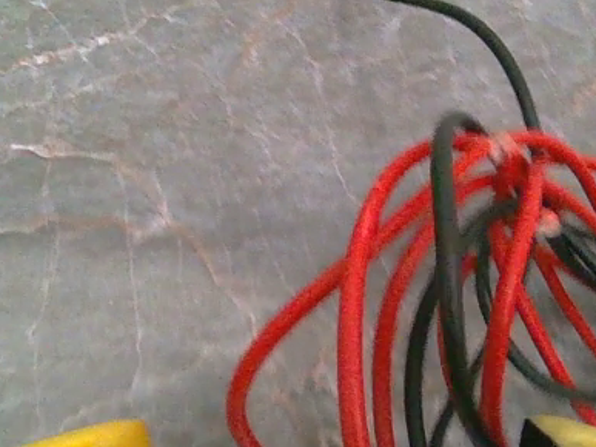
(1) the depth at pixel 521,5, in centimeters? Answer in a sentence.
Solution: The camera is separated from pixel 521,5 by 19.1 cm.
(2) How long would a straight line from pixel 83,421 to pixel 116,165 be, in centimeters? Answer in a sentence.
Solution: A string stretched from pixel 83,421 to pixel 116,165 would measure 6.1 cm.
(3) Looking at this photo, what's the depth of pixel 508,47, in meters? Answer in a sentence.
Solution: Seen from the camera, pixel 508,47 lies at a depth of 0.185 m.
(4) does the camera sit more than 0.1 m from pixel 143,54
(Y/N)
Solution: Y
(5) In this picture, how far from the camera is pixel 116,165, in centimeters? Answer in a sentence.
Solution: The z-distance from the camera to pixel 116,165 is 15.2 cm.
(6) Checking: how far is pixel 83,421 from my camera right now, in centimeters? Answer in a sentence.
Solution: Pixel 83,421 has a depth from the camera of 13.4 cm.
